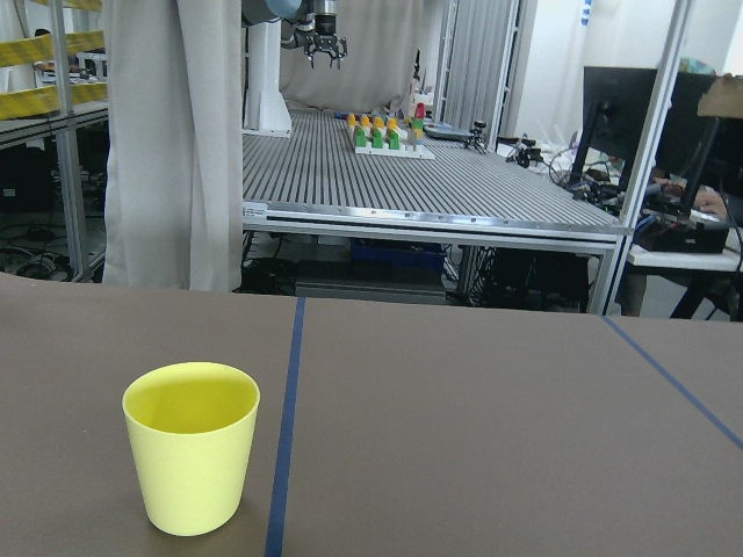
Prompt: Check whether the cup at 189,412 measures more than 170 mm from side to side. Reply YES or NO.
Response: NO

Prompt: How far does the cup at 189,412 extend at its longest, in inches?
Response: 4.1 in

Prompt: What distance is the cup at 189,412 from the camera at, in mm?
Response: 361 mm

